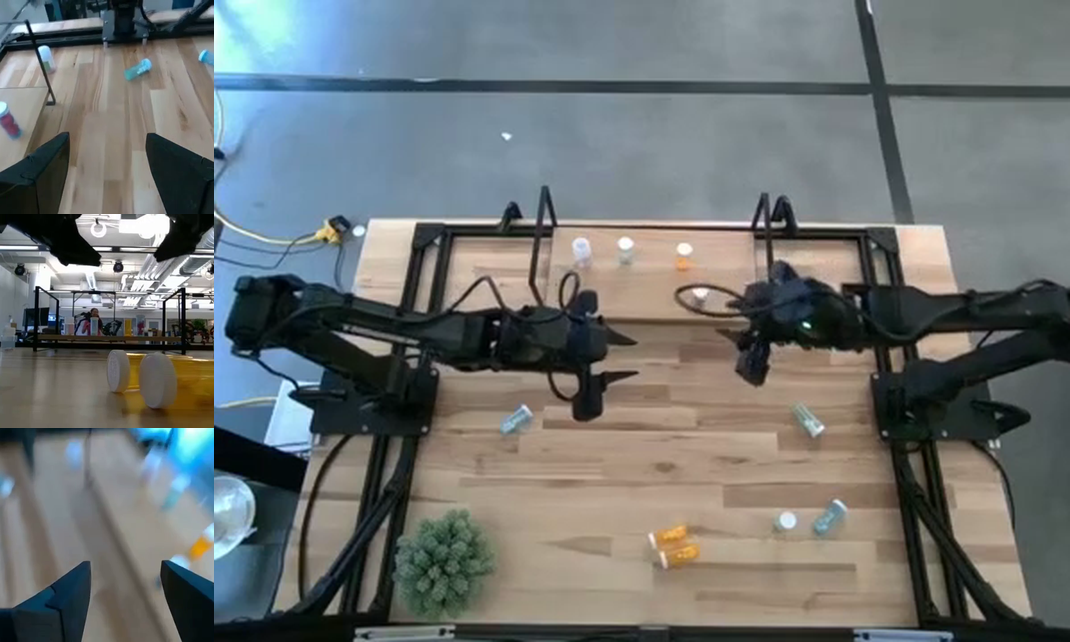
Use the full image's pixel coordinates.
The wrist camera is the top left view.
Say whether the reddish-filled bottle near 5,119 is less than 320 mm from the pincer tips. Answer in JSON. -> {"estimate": true}
